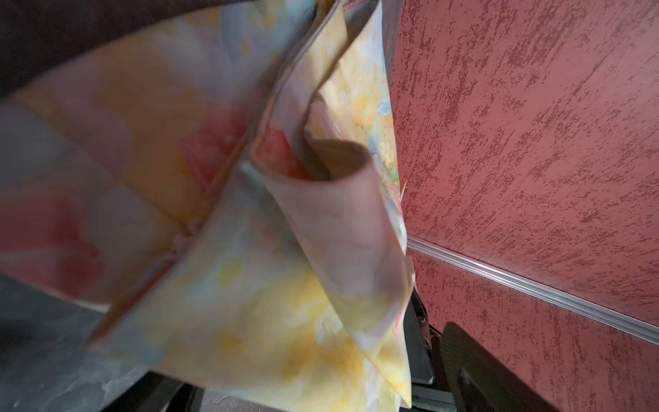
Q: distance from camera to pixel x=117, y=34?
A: 2.6 inches
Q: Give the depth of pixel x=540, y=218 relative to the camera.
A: 21.6 inches
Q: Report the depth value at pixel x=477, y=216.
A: 25.1 inches
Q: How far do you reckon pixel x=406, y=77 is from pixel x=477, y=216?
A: 16.4 inches
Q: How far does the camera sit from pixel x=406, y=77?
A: 17.5 inches
